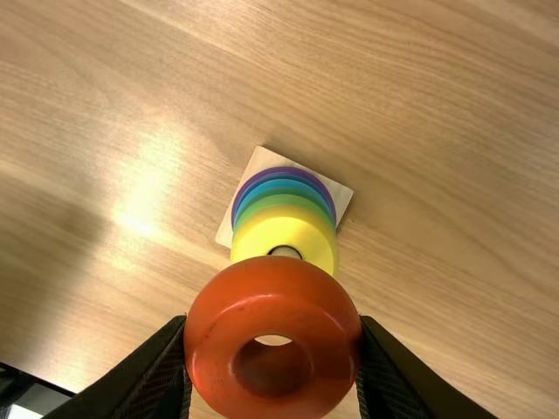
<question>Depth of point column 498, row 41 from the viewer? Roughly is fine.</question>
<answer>Roughly 26 cm.</answer>
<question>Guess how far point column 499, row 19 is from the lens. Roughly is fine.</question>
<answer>Close to 26 cm.</answer>
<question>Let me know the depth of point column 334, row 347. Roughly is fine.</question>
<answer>Maybe 8 cm.</answer>
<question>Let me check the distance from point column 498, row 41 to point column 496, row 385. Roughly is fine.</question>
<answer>About 30 cm.</answer>
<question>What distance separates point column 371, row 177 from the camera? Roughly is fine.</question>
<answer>28 cm from the camera.</answer>
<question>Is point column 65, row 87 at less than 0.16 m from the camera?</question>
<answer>no</answer>
